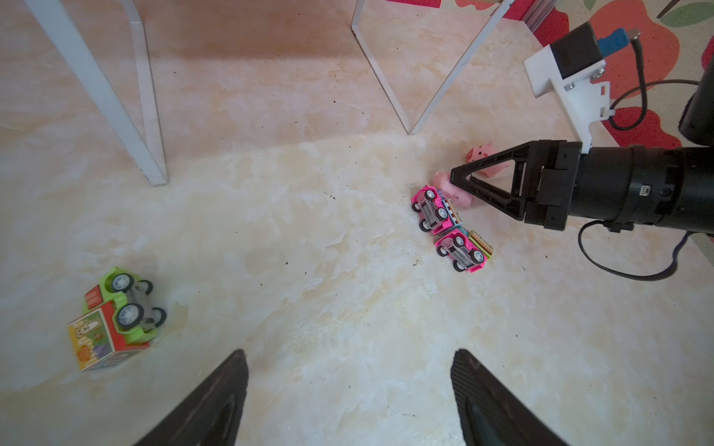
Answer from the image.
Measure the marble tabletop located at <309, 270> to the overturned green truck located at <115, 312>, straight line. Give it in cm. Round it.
about 13 cm
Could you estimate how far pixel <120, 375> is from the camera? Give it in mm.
about 164 mm
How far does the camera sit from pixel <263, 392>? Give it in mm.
about 181 mm
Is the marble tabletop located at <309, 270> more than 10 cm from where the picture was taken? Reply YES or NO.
YES
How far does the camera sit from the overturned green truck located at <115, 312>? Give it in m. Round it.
about 0.15 m
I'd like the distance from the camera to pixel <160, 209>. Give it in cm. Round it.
about 21 cm
